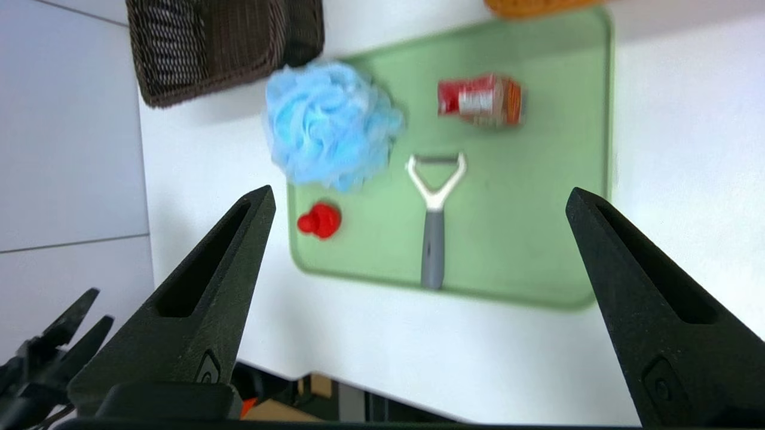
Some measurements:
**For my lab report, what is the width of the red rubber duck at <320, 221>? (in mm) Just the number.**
45

